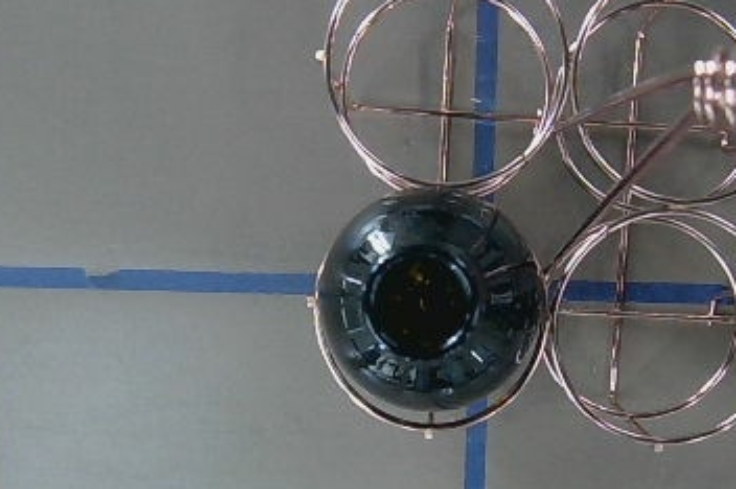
[request] I'm curious how wide the bottle @ (427,291) is. [cm]
[reply] 7.3 centimetres
